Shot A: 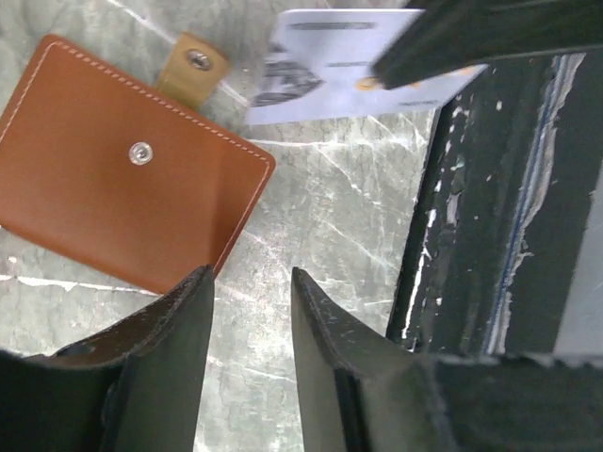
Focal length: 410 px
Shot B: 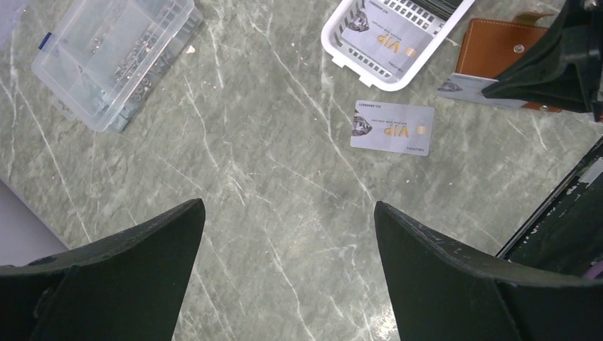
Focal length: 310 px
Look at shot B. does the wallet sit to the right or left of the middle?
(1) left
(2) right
2
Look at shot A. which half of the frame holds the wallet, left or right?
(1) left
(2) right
1
